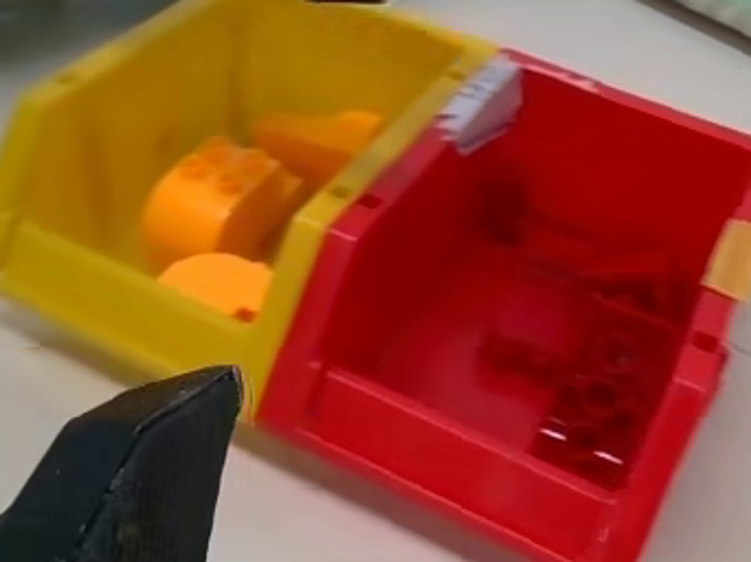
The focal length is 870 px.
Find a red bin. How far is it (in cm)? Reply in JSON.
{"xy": [457, 437], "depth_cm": 23.7}
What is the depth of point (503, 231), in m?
0.36
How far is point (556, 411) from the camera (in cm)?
29.3
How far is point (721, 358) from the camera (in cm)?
23.9
